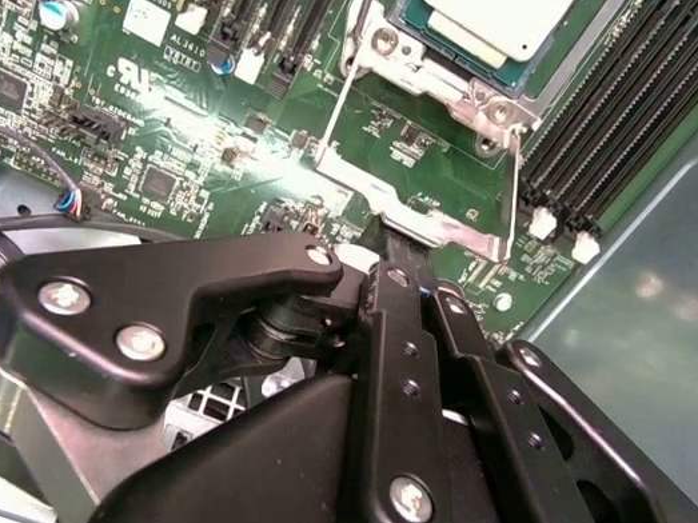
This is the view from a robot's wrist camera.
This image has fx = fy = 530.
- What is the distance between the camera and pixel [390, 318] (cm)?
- Around 10.2 cm.
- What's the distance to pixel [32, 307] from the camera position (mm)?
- 66 mm from the camera.
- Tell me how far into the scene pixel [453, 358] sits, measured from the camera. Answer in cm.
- It's about 10.8 cm away.
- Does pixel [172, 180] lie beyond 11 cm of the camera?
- Yep.
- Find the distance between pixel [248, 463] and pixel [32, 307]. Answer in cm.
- They're about 3.3 cm apart.
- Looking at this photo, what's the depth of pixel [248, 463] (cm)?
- 6.5 cm, roughly.
